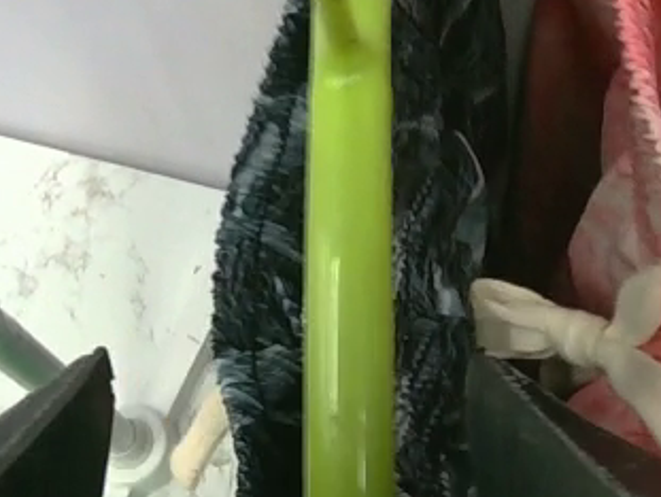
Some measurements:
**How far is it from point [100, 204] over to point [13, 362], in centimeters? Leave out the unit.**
32.4

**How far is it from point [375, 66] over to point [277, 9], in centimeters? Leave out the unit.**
39.8

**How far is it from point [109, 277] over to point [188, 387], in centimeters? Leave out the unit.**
13.1

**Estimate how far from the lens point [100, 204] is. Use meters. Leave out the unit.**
0.721

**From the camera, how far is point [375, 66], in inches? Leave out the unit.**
4.8

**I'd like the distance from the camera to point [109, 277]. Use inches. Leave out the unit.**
26.9

